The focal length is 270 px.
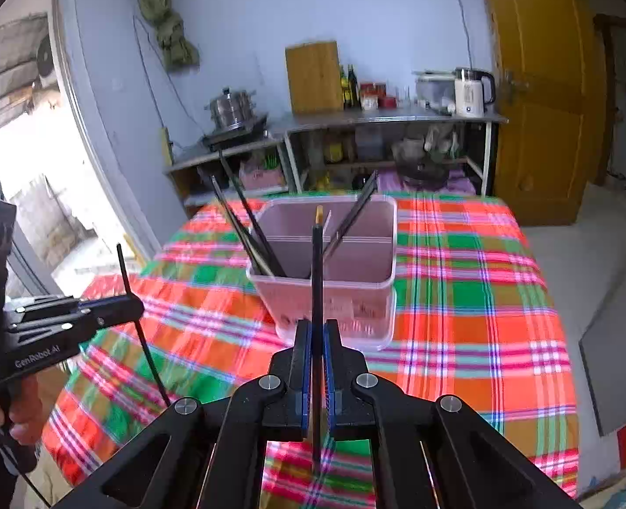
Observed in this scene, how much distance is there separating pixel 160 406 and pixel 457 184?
4.904 ft

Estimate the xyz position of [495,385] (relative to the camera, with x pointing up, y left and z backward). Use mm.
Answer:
(-137, -194, -212)

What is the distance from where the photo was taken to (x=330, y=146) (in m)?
1.52

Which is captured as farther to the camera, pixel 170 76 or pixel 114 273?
pixel 114 273

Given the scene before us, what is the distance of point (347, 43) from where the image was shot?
1.21m

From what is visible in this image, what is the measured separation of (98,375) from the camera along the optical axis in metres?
0.31

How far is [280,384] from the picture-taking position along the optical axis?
0.250 ft

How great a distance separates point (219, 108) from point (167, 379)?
139.6 cm

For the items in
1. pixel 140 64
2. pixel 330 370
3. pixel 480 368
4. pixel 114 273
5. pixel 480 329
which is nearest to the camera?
pixel 330 370

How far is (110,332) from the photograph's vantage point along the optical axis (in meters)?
0.39

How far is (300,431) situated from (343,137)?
1623mm

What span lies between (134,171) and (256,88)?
2.955 feet

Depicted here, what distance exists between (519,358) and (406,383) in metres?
0.14

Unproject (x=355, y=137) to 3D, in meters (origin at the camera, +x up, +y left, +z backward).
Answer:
(0.690, -0.246, -1.467)

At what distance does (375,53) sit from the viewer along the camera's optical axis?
1222 millimetres

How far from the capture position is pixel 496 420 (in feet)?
0.60

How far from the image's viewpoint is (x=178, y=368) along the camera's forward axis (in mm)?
314

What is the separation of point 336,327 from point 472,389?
0.22 m

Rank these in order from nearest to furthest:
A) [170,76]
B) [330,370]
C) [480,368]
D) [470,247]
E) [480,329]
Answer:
[330,370] → [480,368] → [480,329] → [470,247] → [170,76]

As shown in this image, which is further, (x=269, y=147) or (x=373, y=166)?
(x=373, y=166)

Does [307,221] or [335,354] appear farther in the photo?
[307,221]

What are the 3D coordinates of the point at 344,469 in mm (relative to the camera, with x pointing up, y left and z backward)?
(-203, -30, -194)

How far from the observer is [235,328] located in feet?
1.16
